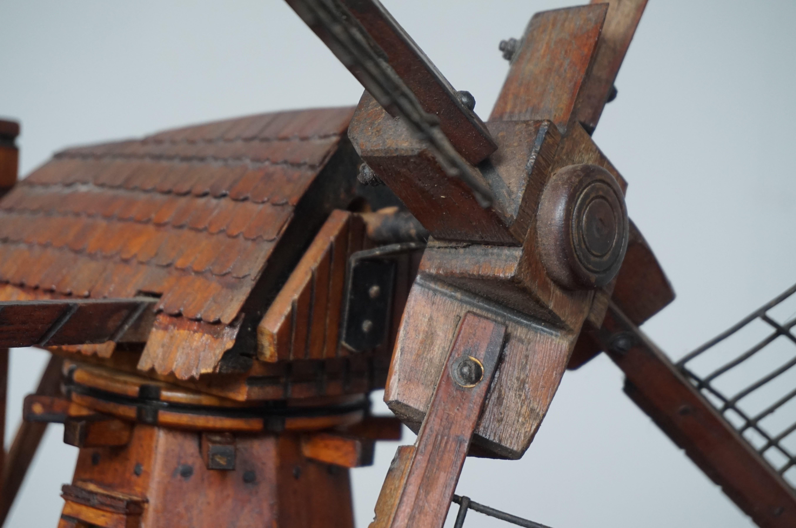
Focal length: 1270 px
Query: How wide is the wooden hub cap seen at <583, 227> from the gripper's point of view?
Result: 39 mm
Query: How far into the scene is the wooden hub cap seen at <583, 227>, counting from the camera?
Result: 402 mm
